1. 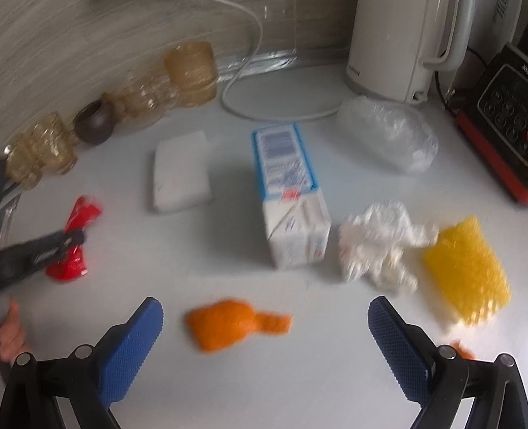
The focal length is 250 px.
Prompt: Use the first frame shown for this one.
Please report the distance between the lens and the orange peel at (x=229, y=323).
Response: 0.177 metres.

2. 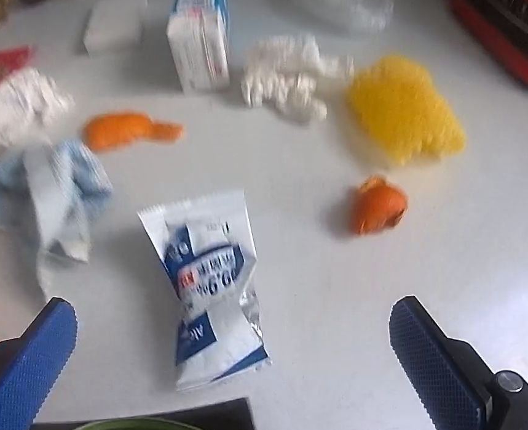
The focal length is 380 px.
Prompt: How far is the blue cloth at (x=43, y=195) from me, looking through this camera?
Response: 0.183 metres.

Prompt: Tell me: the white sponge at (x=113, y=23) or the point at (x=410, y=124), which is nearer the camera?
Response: The point at (x=410, y=124).

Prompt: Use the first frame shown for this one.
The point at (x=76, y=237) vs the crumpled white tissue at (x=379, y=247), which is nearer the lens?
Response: The crumpled white tissue at (x=379, y=247).

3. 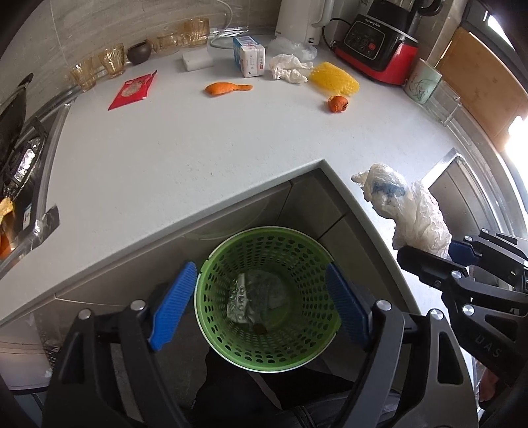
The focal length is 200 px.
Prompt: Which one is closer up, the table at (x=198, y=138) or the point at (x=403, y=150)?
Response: The table at (x=198, y=138).

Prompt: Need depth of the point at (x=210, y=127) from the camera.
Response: 0.264 metres.

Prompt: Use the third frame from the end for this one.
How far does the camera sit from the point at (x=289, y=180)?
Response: 0.176 metres.

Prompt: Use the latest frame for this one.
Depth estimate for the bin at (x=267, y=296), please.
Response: 0.554 metres.

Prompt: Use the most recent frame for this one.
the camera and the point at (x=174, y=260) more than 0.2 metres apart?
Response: Yep.

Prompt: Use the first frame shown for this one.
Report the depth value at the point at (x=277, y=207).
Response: 0.168 metres.

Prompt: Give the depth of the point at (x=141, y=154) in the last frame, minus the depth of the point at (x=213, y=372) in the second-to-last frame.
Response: 0.055 metres.

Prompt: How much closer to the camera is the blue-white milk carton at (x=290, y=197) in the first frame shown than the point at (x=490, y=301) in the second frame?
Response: 0.049 metres.

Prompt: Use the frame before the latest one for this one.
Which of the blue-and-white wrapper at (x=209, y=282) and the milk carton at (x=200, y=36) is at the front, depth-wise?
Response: The blue-and-white wrapper.

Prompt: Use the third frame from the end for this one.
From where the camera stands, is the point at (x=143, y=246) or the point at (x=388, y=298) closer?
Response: The point at (x=388, y=298).

